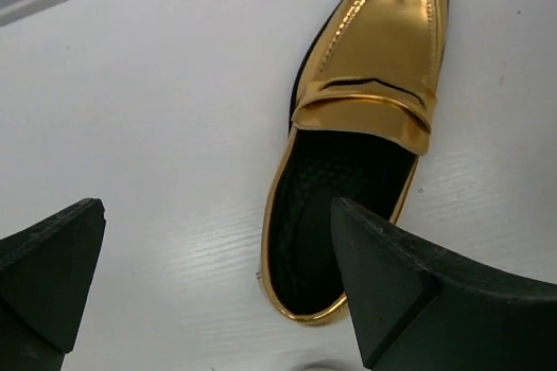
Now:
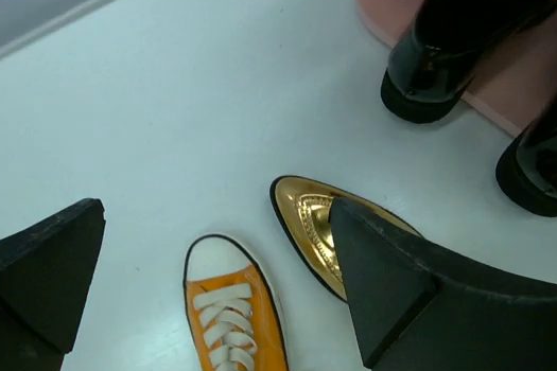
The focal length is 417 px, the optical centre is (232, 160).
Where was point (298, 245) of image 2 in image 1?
out of view
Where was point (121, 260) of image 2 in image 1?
[193, 352]
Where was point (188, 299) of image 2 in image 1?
out of view
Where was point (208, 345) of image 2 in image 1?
out of view
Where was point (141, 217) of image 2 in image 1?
[228, 302]
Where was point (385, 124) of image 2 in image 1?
out of view
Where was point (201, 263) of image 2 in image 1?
out of view
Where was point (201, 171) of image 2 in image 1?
hidden
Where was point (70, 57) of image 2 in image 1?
[160, 23]
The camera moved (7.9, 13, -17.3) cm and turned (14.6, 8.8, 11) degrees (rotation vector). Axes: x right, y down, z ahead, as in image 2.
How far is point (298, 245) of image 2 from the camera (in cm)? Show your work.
Match in image 1: out of view, so can't triangulate
Estimated depth ≈ 38.8 cm
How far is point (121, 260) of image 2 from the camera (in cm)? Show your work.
Match in image 1: (193, 352)
Lens distortion: small
Without the rotation = (193, 352) rotated by (-14.6, -8.8, -11) degrees = (171, 520)
Disparity in y = 520 - 260 = 260 px
Pixels from centre = 520 - 160 = 360 px
Depth = (focal length * move down - pixels from centre * move ahead) / disparity = (417 * 13 - 360 * (-17.3)) / 260 = (5421 - (-6228)) / 260 = 11649 / 260 = 44.8 cm
